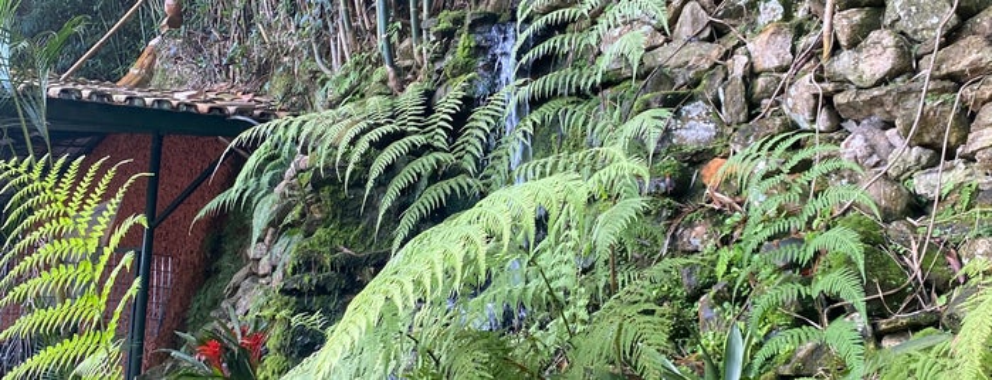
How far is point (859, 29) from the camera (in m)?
2.361
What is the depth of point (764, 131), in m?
2.500
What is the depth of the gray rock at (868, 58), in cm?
228.3
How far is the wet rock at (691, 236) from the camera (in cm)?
236.3
